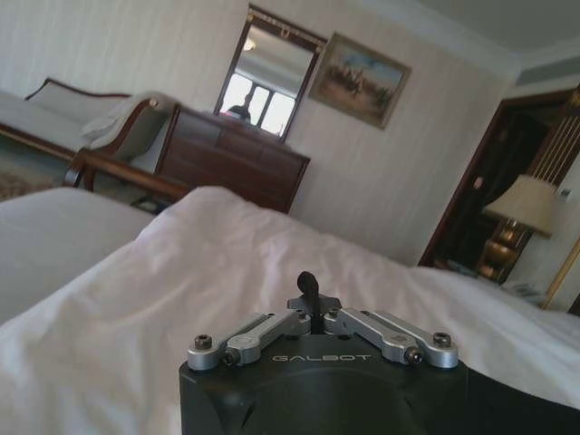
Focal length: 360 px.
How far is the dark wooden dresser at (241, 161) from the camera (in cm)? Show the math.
Physical size ≈ 114.3 cm
Edges: (165, 137), (300, 181)
Size in pixels = √((300 - 165)² + (181 - 137)²) = 142 px
Distance from the camera = focal length × physical size / size in pixels = 360 × 114.3 / 142 = 289.8 cm
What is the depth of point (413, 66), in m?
3.352
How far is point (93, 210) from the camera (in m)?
1.232
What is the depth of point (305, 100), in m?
3.348
